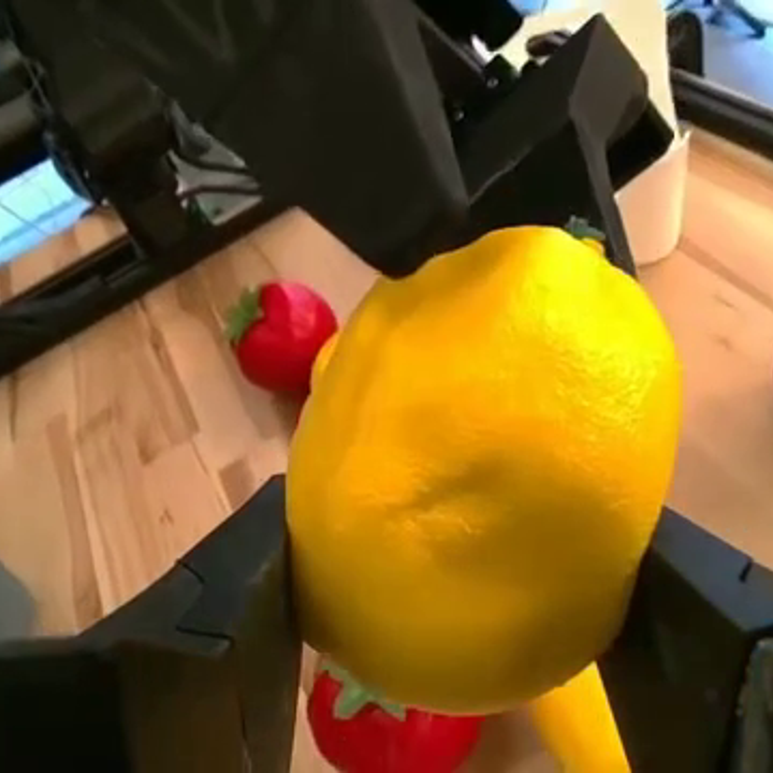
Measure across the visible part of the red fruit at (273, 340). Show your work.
Actual size ≈ 6.4 cm
Opposite edges: (255, 382), (299, 284)
Size in pixels = √((299 - 255)² + (382 - 284)²) = 107 px
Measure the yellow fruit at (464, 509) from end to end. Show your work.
Actual size ≈ 5.9 cm
Opposite edges: (398, 701), (561, 230)
Size in pixels = √((561 - 398)² + (701 - 230)²) = 498 px
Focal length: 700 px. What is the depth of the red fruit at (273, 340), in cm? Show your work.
Depth = focal length · actual size / size in pixels = 700 · 6.4 / 107 = 41.9 cm
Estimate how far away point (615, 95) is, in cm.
14.3
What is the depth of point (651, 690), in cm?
7.9
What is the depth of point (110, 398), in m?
0.50
